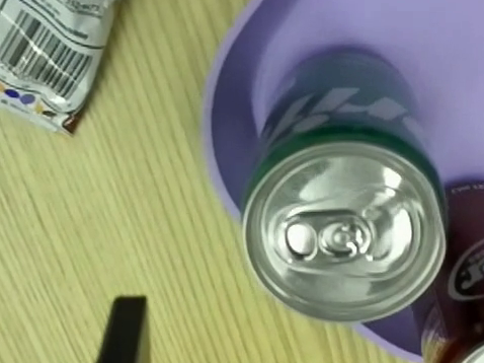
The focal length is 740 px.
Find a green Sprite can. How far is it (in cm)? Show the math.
Position in the image: (344, 204)
Opposite edges: (249, 186), (440, 186)
Size in pixels = 440 - 249 = 191 px
Physical size ≈ 4.9 cm
Depth = focal length × physical size / size in pixels = 740 × 4.9 / 191 = 19.0 cm
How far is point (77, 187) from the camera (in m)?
0.32
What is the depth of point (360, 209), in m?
0.19
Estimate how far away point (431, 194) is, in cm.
18.8
